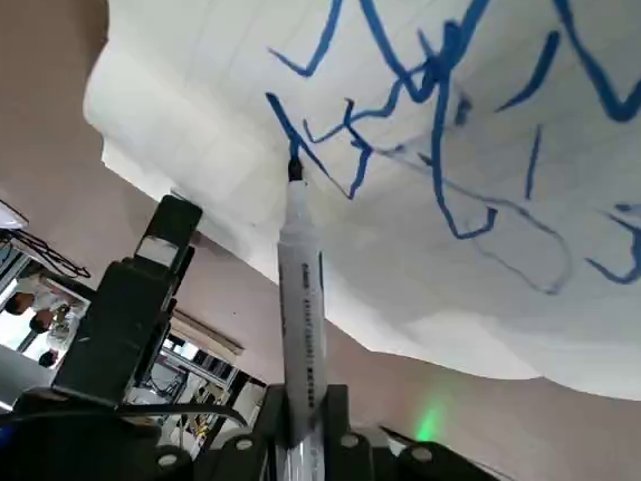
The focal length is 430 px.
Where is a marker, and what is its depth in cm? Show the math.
Pixel: (299, 243)
Edges: (282, 335), (323, 333)
Size in pixels = √((323 - 282)² + (335 - 333)²) = 41 px
Actual size ≈ 1.3 cm
Depth = focal length × actual size / size in pixels = 430 × 1.3 / 41 = 13.6 cm
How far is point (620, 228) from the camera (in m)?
0.10
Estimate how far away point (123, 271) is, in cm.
19.0
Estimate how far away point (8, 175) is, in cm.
41.6
